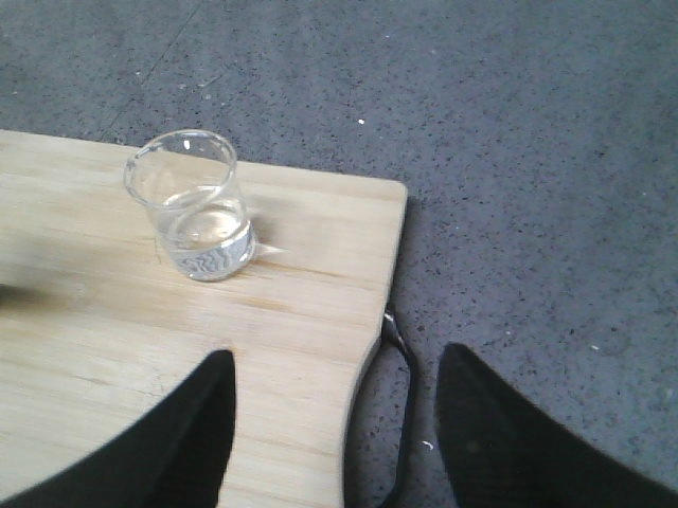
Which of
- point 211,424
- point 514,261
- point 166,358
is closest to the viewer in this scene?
point 211,424

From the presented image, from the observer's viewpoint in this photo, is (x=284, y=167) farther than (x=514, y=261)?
Yes

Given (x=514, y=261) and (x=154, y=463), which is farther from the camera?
(x=514, y=261)

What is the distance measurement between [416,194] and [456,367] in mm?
225

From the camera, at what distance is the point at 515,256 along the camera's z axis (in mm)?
287

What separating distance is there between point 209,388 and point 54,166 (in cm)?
28.6

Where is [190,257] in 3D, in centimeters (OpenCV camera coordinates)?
(-7.2, 0.7, 24.6)

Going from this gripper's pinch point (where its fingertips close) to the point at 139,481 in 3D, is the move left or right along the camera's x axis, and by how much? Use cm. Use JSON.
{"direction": "left", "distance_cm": 2.7}

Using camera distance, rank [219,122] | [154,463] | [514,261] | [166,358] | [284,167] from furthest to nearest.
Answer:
[219,122], [284,167], [514,261], [166,358], [154,463]

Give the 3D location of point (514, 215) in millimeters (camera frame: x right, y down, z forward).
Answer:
(100, -16, 305)

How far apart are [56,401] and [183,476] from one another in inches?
7.15

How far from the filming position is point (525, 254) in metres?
0.287

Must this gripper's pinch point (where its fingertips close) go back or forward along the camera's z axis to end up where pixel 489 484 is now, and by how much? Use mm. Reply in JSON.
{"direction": "back", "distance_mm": 32}

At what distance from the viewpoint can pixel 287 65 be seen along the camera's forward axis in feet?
1.351

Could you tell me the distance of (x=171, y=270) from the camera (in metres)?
0.269

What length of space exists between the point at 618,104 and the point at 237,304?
295mm

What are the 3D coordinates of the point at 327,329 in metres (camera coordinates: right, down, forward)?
(-0.007, 0.040, 0.242)

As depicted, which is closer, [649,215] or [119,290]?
[119,290]

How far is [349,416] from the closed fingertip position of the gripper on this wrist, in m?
0.114

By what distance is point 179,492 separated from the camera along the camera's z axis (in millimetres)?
76

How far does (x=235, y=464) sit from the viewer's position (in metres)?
0.207

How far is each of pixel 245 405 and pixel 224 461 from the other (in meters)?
0.125

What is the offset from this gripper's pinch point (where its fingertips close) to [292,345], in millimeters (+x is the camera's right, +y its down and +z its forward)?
(-24, 15, 121)

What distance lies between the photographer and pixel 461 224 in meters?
0.302

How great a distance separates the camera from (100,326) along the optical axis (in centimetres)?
24.9

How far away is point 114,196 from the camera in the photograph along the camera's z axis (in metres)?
0.304

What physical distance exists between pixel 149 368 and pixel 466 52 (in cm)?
32.9
